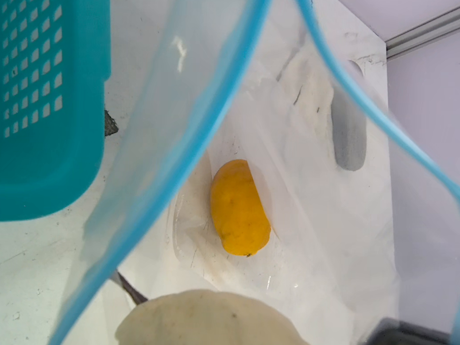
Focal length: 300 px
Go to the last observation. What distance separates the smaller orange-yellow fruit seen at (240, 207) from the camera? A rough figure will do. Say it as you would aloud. Ten inches
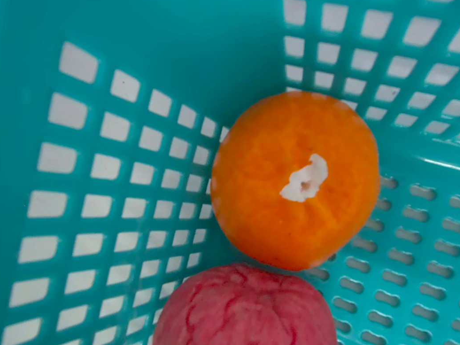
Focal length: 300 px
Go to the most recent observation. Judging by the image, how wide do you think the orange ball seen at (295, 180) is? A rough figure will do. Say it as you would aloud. Two inches
